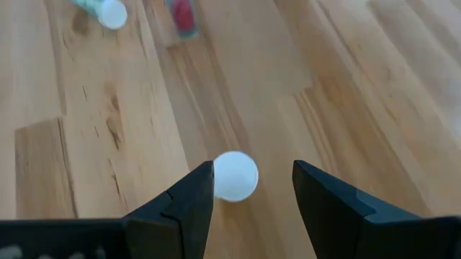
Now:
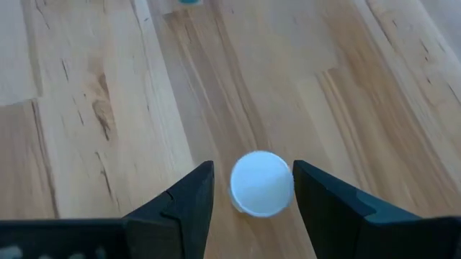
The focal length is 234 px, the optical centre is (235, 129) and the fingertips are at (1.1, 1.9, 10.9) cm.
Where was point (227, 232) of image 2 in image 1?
[216, 227]
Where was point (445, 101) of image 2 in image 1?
[405, 113]
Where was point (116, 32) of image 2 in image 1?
[127, 62]
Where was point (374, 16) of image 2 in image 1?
[342, 43]
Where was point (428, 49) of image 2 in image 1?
[390, 69]
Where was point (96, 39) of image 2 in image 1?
[111, 68]
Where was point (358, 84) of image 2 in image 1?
[329, 100]
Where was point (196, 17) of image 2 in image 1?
[192, 48]
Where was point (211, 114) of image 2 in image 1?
[203, 129]
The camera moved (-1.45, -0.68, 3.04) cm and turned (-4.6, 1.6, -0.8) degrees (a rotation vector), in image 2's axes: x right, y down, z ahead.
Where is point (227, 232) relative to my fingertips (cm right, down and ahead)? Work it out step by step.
Same point in image 1: (216, 227)
Lens distortion: small
Without the rotation = (216, 227) rotated by (4.6, -1.6, 0.8) degrees = (209, 206)
Shift in y = 206 - 232 = -26 px
Pixels from centre = 206 - 129 = 77 px
Depth = (focal length × move down - pixels from centre × move ahead) / shift = (234 × (-0.68) - 77 × 3.04) / (-26) = (-159.12 - 234.08) / (-26) = -393.2 / (-26) = 15.1 cm
Right of the camera = (x - centre x) × depth / focal length = (227 - 235) × 15.1 / 234 = -0.5 cm
Down from the camera = (y - centre y) × depth / focal length = (232 - 129) × 15.1 / 234 = 6.6 cm
From the fingertips = (right, down, depth) - fingertips = (-0.5, 6.6, 15.1) - (1.1, 1.9, 10.9) = (-1.6, 4.7, 4.2) cm
Would the fingertips close on that exact spot? no
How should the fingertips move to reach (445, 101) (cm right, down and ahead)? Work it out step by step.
Same point in image 1: (405, 113)
Lens distortion: small
Without the rotation = (405, 113) rotated by (4.6, -1.6, 0.8) degrees = (397, 97)
Shift in x = 397 - 445 = -48 px
Pixels from centre = 397 - 235 = 162 px
Depth = (focal length × move right - pixels from centre × move ahead) / shift = (234 × (-1.45) - 162 × 3.04) / (-48) = (-339.3 - 492.48) / (-48) = -831.78 / (-48) = 17.3 cm
Right of the camera ≈ 15.8 cm
Down from the camera ≈ -2.2 cm
From the fingertips = (right, down, depth) - fingertips = (15.8, -2.2, 17.3) - (1.1, 1.9, 10.9) = (14.7, -4.1, 6.4) cm
Would the fingertips close on that exact spot? no
